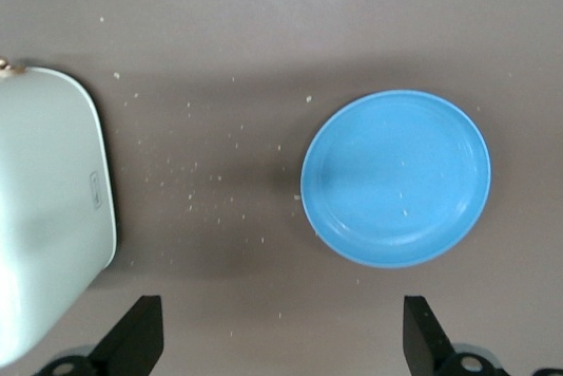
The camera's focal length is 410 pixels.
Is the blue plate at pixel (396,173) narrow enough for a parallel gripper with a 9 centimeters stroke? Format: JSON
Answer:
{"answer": false}
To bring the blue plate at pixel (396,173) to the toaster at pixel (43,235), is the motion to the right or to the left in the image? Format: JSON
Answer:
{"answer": "left"}
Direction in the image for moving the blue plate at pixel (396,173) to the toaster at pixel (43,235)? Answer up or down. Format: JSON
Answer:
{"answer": "down"}
